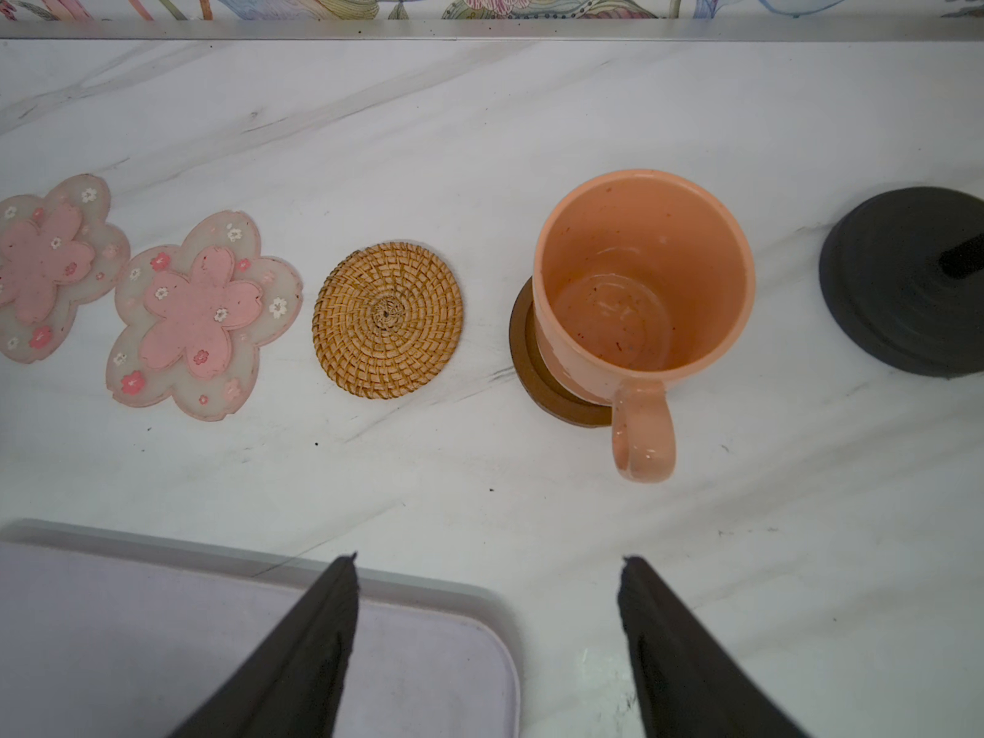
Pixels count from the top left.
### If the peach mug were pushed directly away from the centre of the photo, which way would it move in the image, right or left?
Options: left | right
right

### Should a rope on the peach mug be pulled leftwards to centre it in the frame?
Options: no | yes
yes

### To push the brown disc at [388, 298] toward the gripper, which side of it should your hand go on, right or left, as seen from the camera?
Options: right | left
left

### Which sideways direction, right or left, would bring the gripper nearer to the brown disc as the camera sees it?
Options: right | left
left

